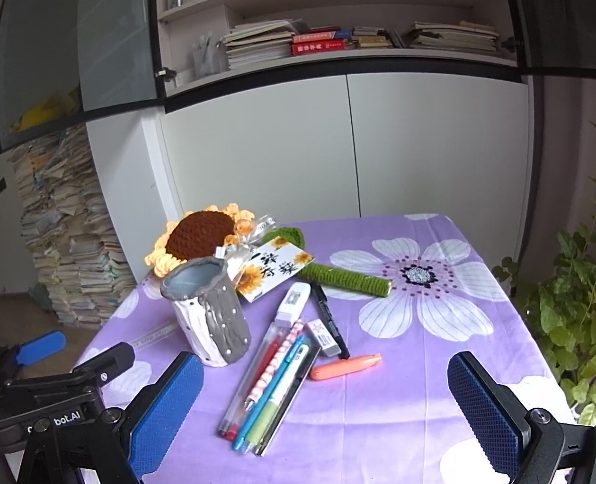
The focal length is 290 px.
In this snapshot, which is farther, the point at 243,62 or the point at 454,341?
the point at 243,62

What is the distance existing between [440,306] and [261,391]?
22.5 cm

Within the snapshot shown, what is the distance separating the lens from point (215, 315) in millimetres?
261

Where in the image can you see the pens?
(269,389)

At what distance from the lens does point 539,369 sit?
18.9cm

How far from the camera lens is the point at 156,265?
0.439m

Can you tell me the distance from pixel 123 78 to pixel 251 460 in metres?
0.806

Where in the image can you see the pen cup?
[209,309]

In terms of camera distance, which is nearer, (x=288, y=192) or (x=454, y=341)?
(x=454, y=341)

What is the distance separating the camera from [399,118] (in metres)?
0.659

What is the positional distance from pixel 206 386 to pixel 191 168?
667 mm

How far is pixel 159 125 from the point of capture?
733 mm

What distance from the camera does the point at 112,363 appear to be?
0.142 m

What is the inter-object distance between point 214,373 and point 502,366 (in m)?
0.294

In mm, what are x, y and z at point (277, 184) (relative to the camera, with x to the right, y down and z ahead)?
(-56, -156, 779)

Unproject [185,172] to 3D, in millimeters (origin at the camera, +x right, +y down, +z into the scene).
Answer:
(-328, -206, 792)

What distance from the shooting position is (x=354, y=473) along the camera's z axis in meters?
0.162

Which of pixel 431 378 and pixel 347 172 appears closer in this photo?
pixel 431 378

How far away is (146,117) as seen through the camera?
0.685 metres
